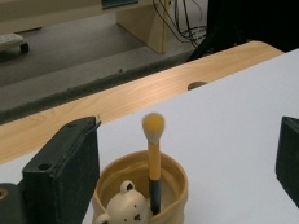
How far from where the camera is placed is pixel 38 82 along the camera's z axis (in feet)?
5.091

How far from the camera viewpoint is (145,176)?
0.838ft

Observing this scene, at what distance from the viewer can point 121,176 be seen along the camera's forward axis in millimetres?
242

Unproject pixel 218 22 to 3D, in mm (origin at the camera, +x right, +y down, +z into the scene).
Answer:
(362, -470, 1474)

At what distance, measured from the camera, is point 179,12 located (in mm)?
1917

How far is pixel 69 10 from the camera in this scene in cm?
136.4

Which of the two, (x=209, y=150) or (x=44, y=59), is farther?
(x=44, y=59)

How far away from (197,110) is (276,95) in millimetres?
142

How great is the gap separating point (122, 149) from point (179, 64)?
1.445m

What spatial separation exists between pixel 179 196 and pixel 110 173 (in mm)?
60

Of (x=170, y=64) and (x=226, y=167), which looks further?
(x=170, y=64)

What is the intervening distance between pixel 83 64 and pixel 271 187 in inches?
60.90

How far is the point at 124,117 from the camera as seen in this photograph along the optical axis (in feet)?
1.301

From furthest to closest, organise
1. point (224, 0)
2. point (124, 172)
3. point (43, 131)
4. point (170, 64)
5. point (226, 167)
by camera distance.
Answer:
point (170, 64), point (224, 0), point (43, 131), point (226, 167), point (124, 172)

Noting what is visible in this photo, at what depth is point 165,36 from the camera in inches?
68.85

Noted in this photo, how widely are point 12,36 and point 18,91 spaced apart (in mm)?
416

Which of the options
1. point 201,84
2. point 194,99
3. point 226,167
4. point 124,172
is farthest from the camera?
point 201,84

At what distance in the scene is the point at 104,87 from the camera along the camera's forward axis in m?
1.529

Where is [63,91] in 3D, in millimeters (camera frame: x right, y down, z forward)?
(-450, -109, 1495)

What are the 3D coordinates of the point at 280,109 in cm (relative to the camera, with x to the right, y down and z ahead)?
(19.9, -0.4, 42.0)

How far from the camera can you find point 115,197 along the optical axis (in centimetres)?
18.5

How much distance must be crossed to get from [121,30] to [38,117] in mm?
1776

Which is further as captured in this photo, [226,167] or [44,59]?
[44,59]
